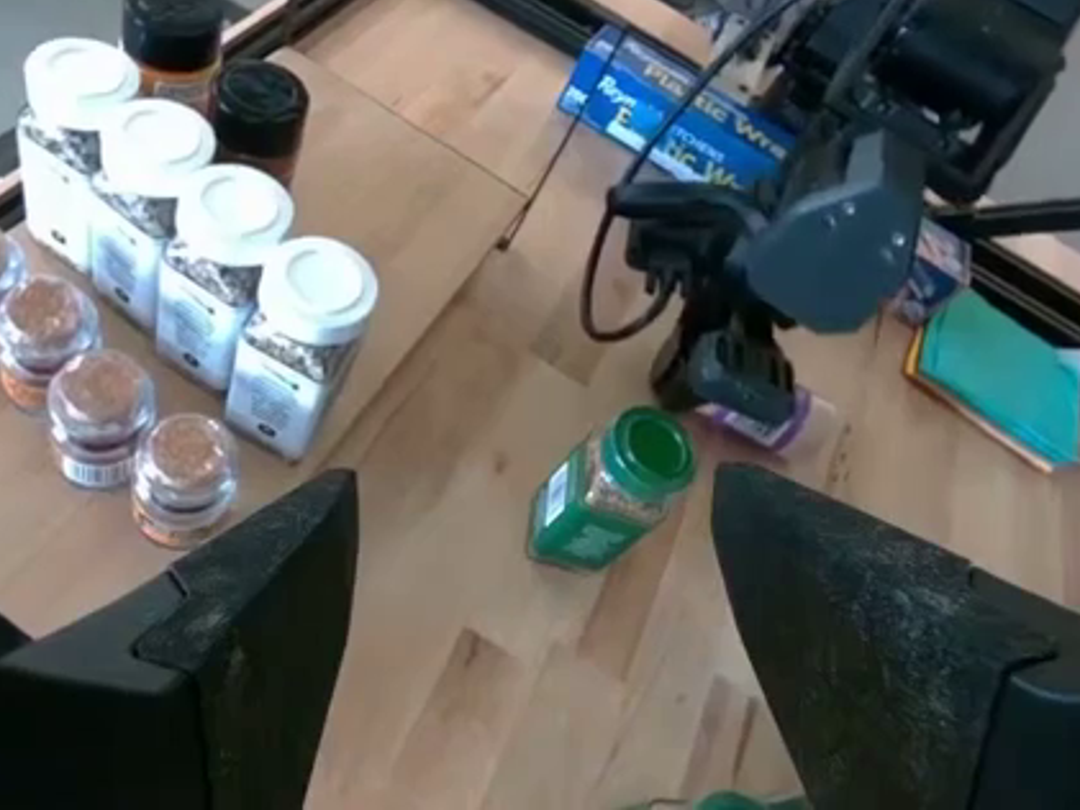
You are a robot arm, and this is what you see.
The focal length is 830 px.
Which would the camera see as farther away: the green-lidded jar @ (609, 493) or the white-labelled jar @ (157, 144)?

I'd go with the green-lidded jar.

